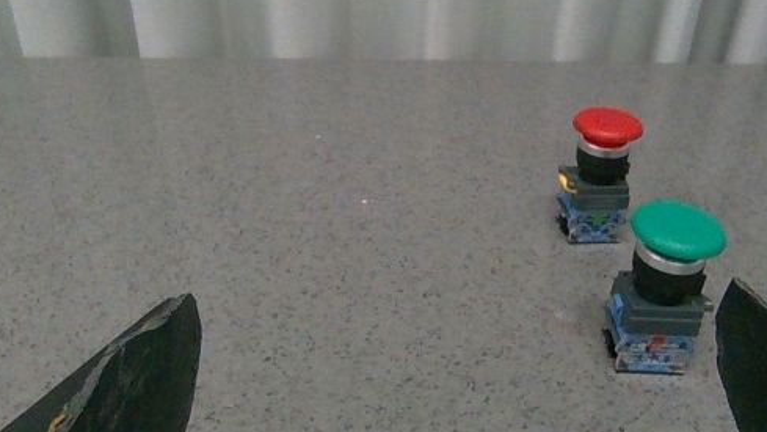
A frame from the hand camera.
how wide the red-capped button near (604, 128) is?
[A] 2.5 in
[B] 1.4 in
[B]

